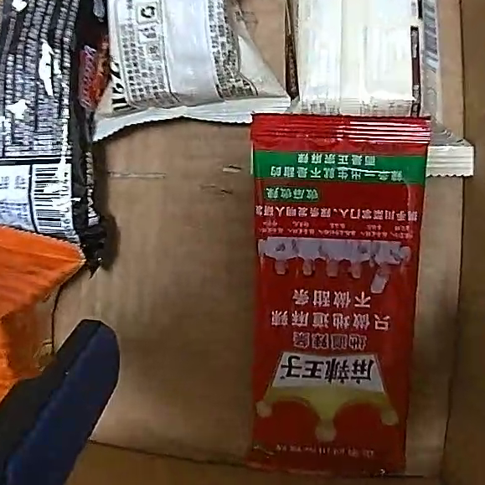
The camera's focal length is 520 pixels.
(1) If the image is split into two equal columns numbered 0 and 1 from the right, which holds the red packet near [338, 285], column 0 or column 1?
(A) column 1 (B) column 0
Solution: B
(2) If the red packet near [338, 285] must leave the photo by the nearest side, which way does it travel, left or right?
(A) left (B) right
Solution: B
